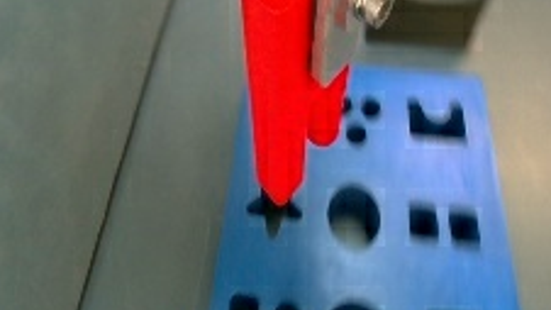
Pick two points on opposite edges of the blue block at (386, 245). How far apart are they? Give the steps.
Physical size ≈ 22.7 cm
Edge pixels: (220, 245), (508, 245)
Apparent size = 508 - 220 = 288 px
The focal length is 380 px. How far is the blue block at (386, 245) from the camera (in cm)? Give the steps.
Distance = focal length * physical size / apparent size = 380 * 22.7 / 288 = 30.0 cm
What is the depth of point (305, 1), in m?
0.124
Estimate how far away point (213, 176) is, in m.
0.386
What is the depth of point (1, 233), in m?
0.299
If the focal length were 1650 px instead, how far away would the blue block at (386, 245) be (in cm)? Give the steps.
Distance = focal length * physical size / apparent size = 1650 * 22.7 / 288 = 130.1 cm
